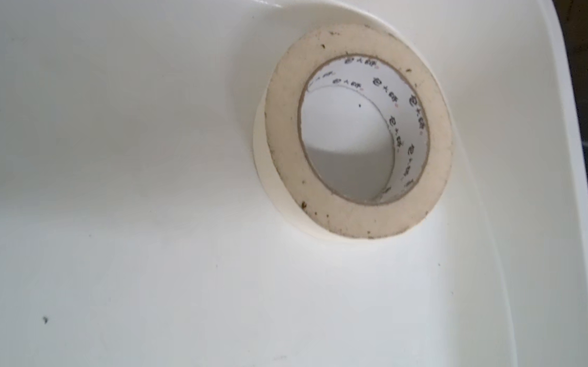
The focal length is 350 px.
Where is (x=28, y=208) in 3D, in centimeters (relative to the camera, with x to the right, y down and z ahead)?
(-12.5, 1.2, 17.7)

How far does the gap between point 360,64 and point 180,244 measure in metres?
0.139

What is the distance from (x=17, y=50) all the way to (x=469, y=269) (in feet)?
0.879

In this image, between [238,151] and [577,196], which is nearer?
[577,196]

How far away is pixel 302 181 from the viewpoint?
178mm

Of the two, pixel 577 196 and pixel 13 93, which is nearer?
pixel 577 196

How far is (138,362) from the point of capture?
0.582 ft

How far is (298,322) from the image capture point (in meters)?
0.201

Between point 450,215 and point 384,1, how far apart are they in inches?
5.17

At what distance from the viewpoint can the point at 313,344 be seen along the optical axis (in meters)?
0.200

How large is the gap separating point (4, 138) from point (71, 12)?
6.7 cm

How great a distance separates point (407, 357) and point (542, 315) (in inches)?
3.25

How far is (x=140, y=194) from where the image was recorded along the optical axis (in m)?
0.191

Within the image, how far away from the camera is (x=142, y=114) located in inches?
7.78

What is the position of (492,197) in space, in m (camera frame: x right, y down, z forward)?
(0.118, 0.008, 0.201)

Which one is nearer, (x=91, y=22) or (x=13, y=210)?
(x=13, y=210)

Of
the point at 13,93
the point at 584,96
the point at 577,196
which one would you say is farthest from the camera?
the point at 584,96

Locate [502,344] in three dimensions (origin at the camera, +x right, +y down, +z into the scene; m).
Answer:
(0.120, 0.087, 0.188)

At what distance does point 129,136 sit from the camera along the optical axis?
194 mm

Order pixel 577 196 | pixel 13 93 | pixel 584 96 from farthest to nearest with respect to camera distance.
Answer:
pixel 584 96, pixel 13 93, pixel 577 196

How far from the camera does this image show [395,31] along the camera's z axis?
9.04 inches

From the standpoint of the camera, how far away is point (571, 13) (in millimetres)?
242

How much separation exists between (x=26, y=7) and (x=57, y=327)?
145mm
